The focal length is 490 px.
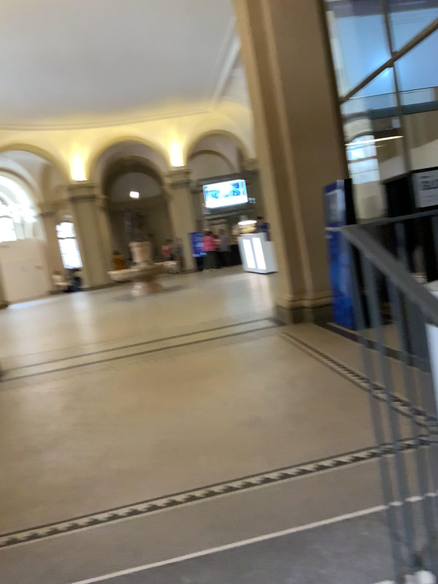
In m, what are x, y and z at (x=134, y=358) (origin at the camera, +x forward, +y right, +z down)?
(4.98, -0.87, 0.69)

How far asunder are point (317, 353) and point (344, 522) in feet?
7.73

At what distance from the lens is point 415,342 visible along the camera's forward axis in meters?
1.05

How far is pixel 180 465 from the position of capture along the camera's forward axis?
7.62 ft

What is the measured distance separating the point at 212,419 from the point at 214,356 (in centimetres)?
162

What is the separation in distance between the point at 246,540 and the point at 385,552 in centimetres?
45

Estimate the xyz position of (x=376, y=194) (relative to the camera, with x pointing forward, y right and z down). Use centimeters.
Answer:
(356, 114, -70)

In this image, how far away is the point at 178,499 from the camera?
79.3 inches

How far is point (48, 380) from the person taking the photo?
4.58 m

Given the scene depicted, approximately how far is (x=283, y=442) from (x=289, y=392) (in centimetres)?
76

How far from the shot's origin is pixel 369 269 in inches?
46.3

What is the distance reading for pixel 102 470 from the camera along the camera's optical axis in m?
2.43

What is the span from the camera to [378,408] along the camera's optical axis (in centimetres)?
245

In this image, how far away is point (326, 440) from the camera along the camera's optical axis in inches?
91.4

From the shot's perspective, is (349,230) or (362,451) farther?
(362,451)

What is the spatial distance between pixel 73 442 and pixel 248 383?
49.0 inches

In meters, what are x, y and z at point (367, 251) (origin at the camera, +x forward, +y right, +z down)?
(1.15, 0.35, -0.09)

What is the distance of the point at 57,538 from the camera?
1.89 meters

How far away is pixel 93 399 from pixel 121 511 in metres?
1.82
